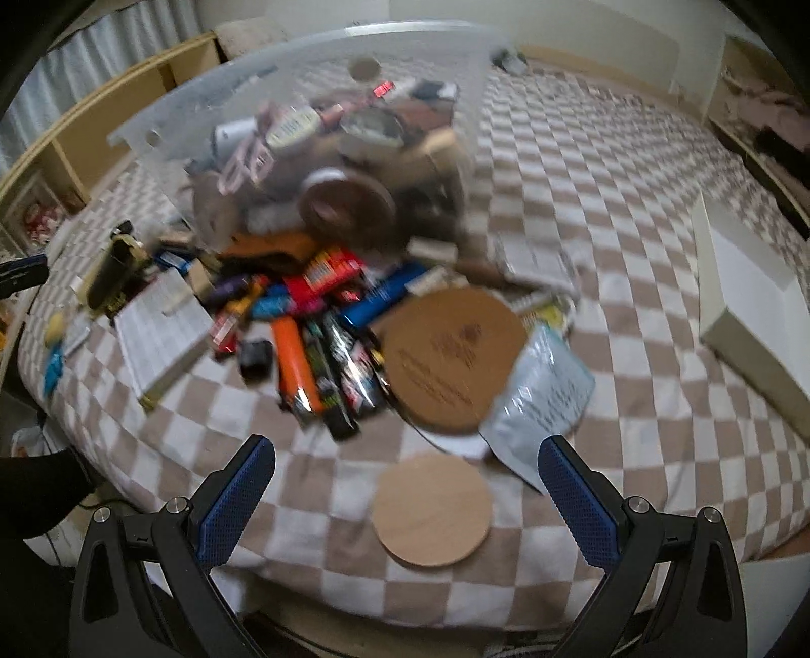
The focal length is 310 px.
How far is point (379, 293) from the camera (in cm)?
22.4
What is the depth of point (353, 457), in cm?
18.4
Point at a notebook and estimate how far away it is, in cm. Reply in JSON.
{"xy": [161, 345], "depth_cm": 21.7}
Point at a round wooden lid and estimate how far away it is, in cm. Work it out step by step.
Location: (451, 348)
Endpoints: (408, 415), (489, 293)
Size in the image = √((489 − 408)² + (415 − 293)²) = 146 px
Physical size ≈ 9.6 cm
Depth = focal length × physical size ÷ size in the image = 310 × 9.6 ÷ 146 = 20.4 cm
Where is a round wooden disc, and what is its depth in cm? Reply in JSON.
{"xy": [431, 510], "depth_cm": 15.0}
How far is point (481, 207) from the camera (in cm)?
30.8
